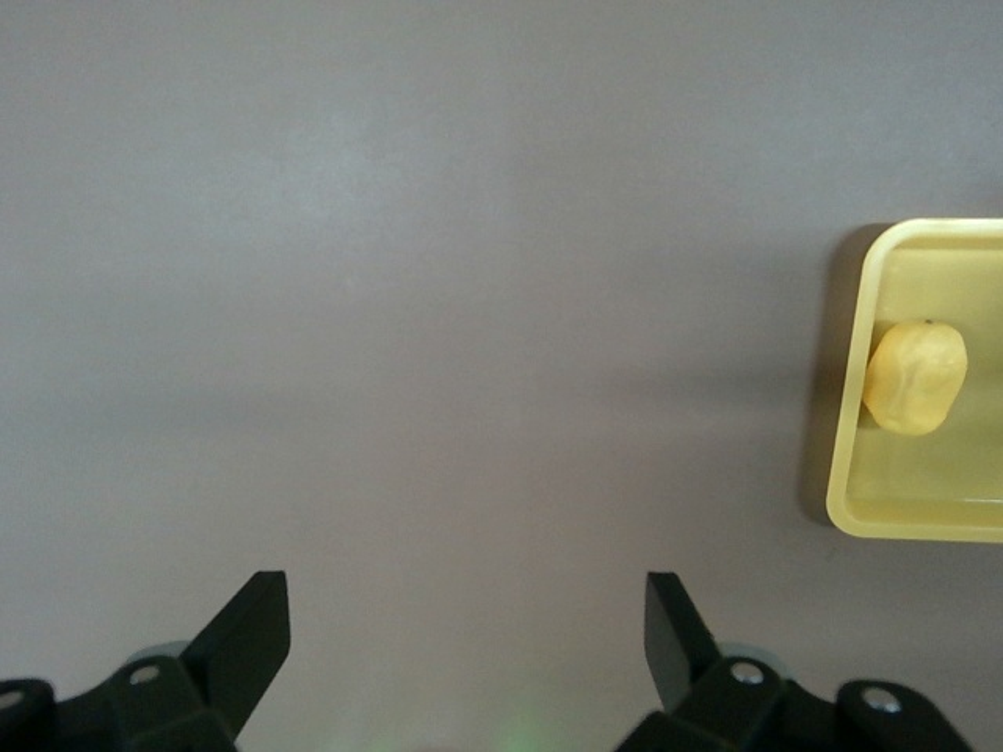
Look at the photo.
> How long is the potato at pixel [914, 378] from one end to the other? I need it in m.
approximately 0.087m
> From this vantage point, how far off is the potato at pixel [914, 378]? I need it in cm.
approximately 44.4cm
